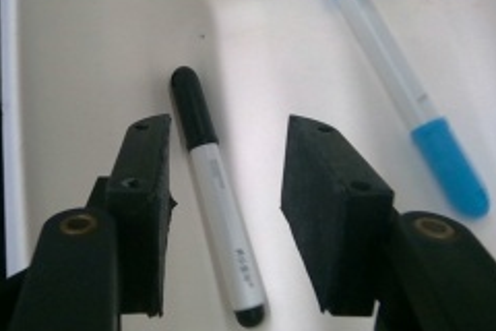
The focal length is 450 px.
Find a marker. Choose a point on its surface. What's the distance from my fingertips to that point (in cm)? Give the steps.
Where the fingertips would meet: pixel (219, 144), depth: about 11.2 cm
Marker: pixel (224, 226), depth: about 21.9 cm
Forward = object depth - fingertip depth = 21.9 - 11.2 = 10.7 cm
Right of the fingertips: about 1.1 cm
Down from the fingertips: about 4.6 cm
Distance = sqrt(forward^2 + right^2 + down^2) = sqrt(10.7^2 + 1.1^2 + 4.6^2) = 11.7 cm
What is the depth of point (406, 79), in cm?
23.0
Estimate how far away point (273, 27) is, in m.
0.251
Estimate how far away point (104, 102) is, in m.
0.161
